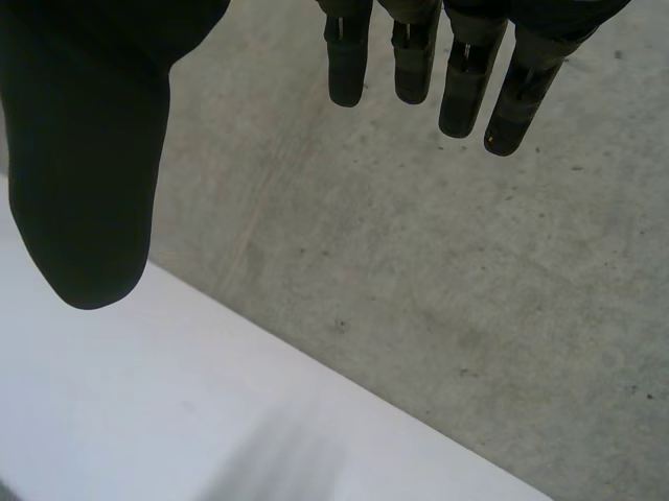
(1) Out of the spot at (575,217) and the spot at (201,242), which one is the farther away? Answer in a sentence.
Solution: Of the spot at (575,217) and the spot at (201,242), the one farther from the camera is the spot at (201,242).
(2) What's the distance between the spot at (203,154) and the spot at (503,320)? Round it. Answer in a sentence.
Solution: The 3D distance between the spot at (203,154) and the spot at (503,320) comes to 0.55 m.
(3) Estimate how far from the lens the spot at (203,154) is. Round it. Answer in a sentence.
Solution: The range from the camera to the spot at (203,154) is 0.69 m.
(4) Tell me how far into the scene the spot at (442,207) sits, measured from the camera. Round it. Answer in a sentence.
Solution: In this image, the depth of the spot at (442,207) is roughly 0.61 m.
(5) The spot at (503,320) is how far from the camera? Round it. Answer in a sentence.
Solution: The spot at (503,320) has a depth from the camera of 0.61 m.
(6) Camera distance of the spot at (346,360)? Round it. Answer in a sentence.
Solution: The camera is separated from the spot at (346,360) by 0.68 m.
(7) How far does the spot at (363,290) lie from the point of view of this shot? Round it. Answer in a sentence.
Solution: The estimated depth of the spot at (363,290) from the camera is 0.66 m.
